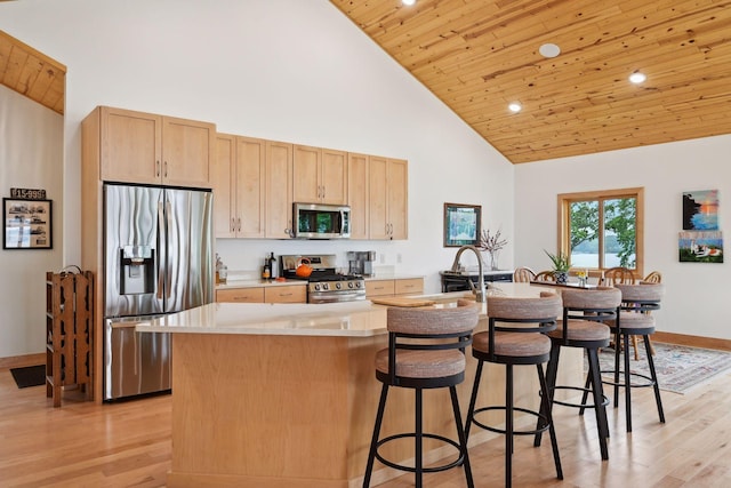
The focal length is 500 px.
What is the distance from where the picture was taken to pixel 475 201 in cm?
770

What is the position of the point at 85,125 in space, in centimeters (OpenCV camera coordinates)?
(-241, -102, 434)

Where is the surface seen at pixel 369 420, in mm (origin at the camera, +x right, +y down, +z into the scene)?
(21, 930, 2664)

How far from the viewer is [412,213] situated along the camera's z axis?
22.6ft

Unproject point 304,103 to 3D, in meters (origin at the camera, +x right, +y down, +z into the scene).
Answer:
(-0.71, -1.64, 5.87)

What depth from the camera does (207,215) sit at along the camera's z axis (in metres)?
4.44

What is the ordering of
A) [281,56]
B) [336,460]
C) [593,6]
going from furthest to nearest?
[281,56]
[593,6]
[336,460]

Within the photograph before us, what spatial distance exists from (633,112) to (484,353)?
15.3ft

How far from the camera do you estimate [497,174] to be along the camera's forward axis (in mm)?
7992

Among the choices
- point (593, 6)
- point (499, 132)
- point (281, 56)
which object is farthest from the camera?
point (499, 132)

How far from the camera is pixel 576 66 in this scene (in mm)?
5531

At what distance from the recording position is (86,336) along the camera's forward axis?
405 centimetres

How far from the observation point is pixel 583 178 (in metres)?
7.34

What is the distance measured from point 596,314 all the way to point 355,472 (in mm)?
1831

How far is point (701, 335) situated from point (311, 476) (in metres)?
5.73

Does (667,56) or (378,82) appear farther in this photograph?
(378,82)

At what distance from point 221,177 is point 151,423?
2.34 meters

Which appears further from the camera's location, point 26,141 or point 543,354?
point 26,141

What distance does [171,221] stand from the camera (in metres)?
4.24

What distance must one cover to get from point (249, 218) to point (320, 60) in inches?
87.3

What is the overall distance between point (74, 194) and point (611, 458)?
459 cm

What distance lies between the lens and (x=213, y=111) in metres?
5.20
